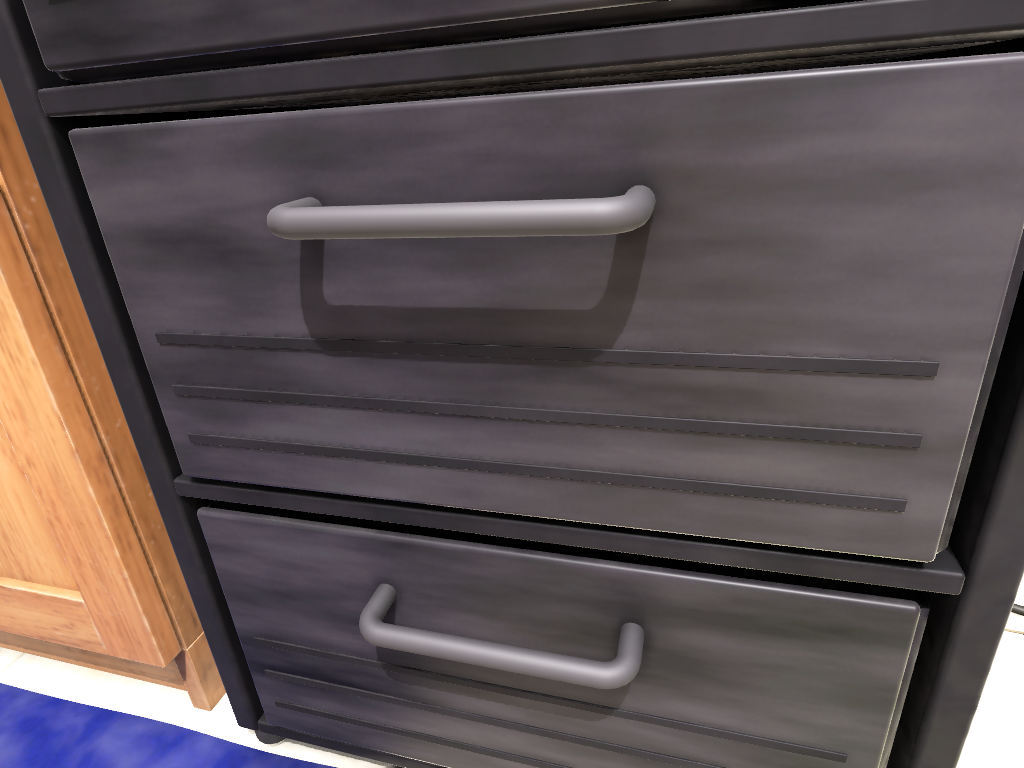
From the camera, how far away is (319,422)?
1.042ft

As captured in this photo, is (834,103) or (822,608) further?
(822,608)

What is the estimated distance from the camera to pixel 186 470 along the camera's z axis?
1.185 ft

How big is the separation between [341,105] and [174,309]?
11.65 inches

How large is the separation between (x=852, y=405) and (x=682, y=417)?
0.210 ft

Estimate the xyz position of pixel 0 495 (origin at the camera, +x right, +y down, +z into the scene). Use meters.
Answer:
(-0.366, 0.080, 0.441)

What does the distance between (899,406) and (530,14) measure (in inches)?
7.79

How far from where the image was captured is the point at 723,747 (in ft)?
1.10

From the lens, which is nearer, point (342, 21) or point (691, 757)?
point (342, 21)

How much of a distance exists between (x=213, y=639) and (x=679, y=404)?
1.214 feet

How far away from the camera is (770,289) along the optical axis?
9.04 inches

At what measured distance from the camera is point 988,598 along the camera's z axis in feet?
0.85

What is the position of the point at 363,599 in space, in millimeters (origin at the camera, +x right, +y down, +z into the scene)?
(-88, 128, 365)

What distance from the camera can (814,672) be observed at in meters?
0.30

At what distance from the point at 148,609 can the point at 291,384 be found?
0.845 feet

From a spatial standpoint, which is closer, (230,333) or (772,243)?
(772,243)

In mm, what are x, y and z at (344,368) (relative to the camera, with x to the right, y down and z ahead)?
(-81, -8, 299)

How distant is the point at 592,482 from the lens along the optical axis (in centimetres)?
28.7

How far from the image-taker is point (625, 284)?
0.24m

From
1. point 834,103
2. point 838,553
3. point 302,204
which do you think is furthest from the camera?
point 838,553

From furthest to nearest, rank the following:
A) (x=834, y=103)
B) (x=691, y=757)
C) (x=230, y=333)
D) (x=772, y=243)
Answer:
(x=691, y=757) → (x=230, y=333) → (x=772, y=243) → (x=834, y=103)

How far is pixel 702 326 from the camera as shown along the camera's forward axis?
24.2cm

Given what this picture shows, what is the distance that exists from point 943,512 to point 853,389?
6.6 cm
